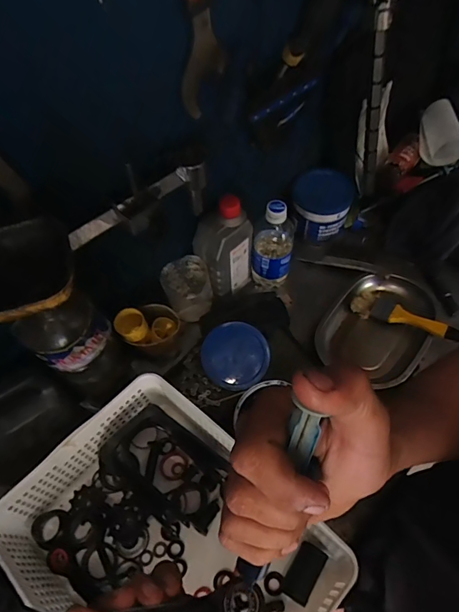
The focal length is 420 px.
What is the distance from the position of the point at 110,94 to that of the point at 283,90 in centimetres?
21.2

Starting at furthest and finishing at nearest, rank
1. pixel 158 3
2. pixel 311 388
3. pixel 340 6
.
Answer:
1. pixel 340 6
2. pixel 158 3
3. pixel 311 388

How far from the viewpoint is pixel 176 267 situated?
0.650 meters

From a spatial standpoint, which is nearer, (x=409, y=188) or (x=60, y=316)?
(x=60, y=316)

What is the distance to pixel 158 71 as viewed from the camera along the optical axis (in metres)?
0.447

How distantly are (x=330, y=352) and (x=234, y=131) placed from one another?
1.150ft

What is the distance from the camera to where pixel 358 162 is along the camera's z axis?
28.46 inches

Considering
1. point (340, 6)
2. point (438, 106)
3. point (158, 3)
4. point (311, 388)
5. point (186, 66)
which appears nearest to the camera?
point (311, 388)

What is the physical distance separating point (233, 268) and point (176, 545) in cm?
38.4

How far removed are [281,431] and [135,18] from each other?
15.64 inches

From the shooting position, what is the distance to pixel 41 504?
516 mm

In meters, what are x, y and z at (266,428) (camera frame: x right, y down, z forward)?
(0.019, 0.061, 0.204)

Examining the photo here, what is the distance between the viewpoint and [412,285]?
0.693 m

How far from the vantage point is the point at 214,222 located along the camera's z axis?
1.954ft

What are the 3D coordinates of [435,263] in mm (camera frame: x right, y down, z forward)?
(361, -73, 720)

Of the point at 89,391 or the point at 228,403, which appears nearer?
the point at 89,391

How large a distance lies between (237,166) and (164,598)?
1.718 feet

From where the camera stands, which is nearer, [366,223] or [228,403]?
[228,403]

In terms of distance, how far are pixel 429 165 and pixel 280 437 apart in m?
0.750

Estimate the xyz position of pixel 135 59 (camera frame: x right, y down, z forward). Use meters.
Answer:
(-0.090, -0.240, 0.434)

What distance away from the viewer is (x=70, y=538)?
1.624 feet

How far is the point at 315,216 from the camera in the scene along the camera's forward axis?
2.351 ft

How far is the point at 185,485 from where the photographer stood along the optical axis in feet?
1.689
